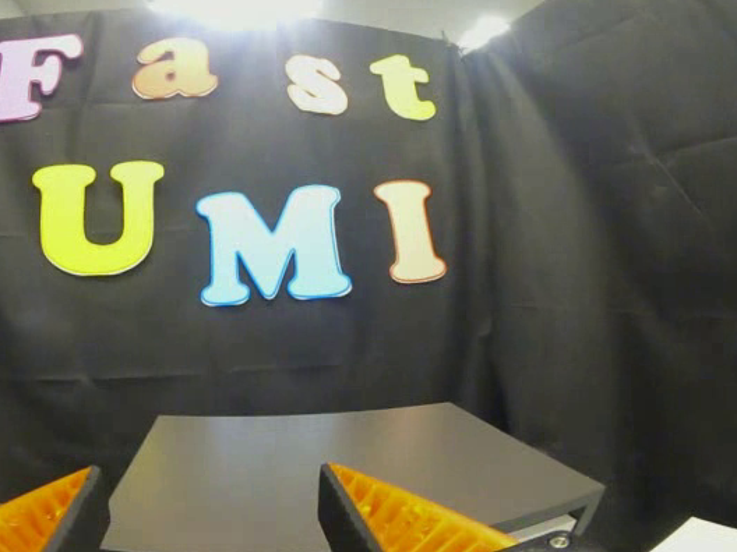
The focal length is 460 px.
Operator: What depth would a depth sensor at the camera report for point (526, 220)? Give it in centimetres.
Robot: 109.3 centimeters
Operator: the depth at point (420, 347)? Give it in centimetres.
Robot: 111.5 centimeters
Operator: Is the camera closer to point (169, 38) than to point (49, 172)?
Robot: no
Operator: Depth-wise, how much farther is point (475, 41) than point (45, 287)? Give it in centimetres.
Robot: 41.4 centimeters
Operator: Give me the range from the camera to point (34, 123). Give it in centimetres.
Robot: 86.7 centimeters
